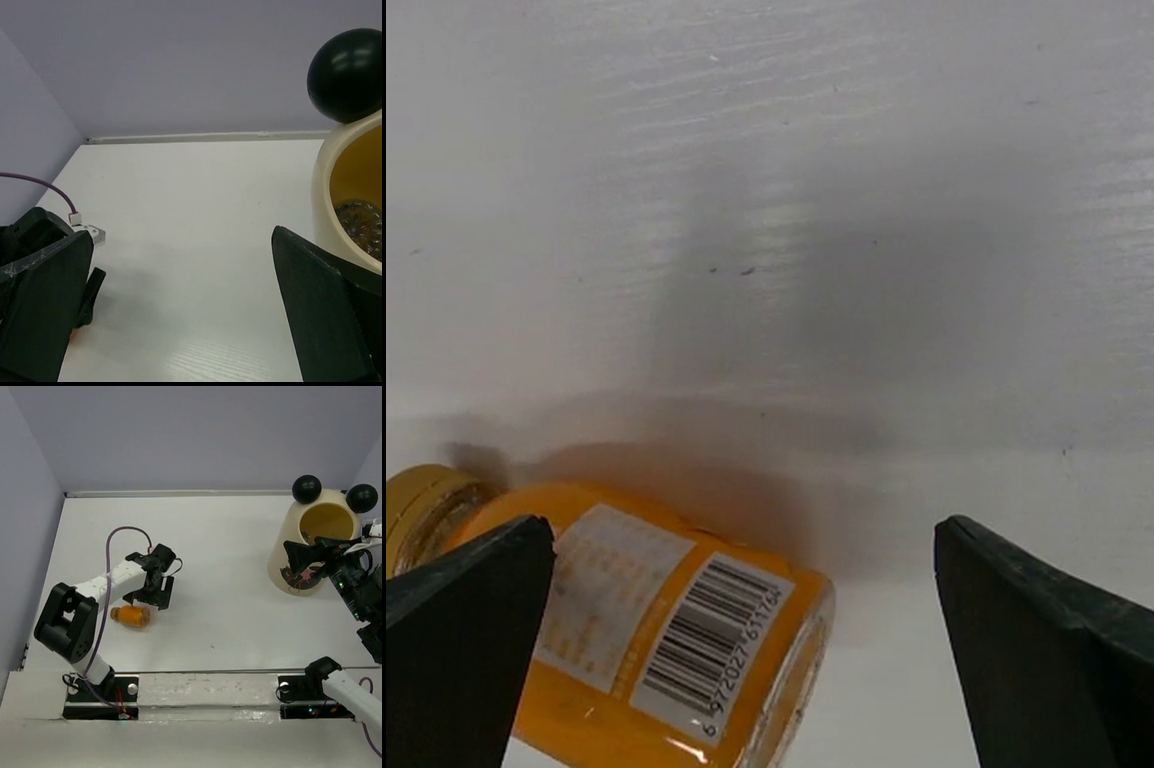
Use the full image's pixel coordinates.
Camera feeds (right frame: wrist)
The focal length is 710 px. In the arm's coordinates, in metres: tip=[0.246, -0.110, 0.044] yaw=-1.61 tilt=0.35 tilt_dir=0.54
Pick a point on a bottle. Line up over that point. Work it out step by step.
Bottle: pixel (663, 644)
Where the gripper would land: (766, 441)
Offset right in the picture ≈ -0.009 m
Offset up in the picture ≈ -0.009 m
Picture right, in the arm's axes = (cos(yaw), sin(yaw)) = (cos(-1.61), sin(-1.61)) = (-0.039, -0.999)
Picture up, in the arm's axes = (-sin(yaw), cos(yaw)) = (0.999, -0.039)
Move = offset right · picture right + offset up · picture up = -0.009 · (-0.039, -0.999) + (-0.009) · (0.999, -0.039) = (-0.009, 0.009) m
Target = tip + move = (0.246, -0.110) + (-0.009, 0.009) = (0.237, -0.101) m
Distance to move = √((-0.009)² + 0.009²) = 0.013 m
Lined up to begin with (within 0.02 m)? 0.013 < 0.02, so yes
